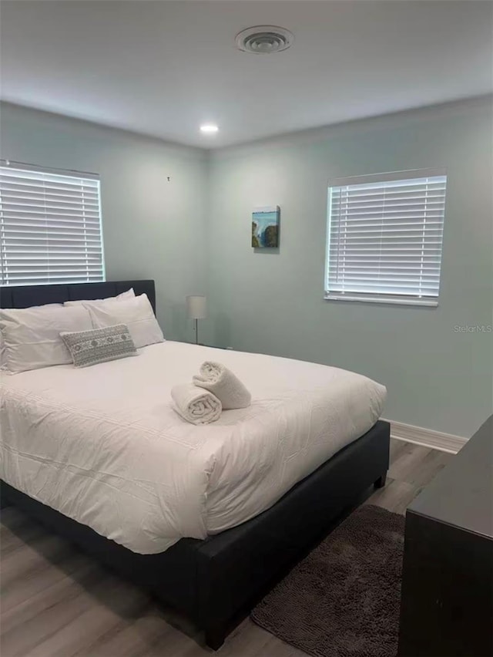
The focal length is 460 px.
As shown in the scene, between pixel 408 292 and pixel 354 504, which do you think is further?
pixel 408 292

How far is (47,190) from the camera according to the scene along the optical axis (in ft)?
11.8

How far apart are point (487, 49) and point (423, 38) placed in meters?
0.40

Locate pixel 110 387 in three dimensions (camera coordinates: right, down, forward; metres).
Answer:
(-0.75, 0.33, 2.53)

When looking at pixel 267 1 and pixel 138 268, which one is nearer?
pixel 267 1

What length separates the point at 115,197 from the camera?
13.2ft

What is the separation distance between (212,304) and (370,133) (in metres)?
2.35

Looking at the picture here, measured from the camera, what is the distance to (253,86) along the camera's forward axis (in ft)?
9.56

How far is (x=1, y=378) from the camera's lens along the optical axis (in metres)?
2.76

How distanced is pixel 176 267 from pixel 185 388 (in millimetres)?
2765

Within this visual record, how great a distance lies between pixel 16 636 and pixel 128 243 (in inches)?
122

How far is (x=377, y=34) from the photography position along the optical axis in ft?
7.29

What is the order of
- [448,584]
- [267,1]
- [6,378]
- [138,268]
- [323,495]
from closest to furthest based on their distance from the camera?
[448,584] < [267,1] < [323,495] < [6,378] < [138,268]

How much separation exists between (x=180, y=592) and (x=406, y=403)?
259 centimetres

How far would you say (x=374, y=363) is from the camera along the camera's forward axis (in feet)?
12.9

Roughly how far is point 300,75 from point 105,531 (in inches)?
105

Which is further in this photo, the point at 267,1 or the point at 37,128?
the point at 37,128

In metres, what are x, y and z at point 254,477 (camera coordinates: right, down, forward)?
(0.03, 0.61, 1.86)

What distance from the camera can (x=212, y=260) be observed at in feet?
16.3

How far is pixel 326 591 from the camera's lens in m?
2.07

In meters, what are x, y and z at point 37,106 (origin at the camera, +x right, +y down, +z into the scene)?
(-1.52, -1.62, 3.33)

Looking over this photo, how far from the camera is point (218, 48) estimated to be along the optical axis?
2.36 metres

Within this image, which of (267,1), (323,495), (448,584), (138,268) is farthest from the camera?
(138,268)
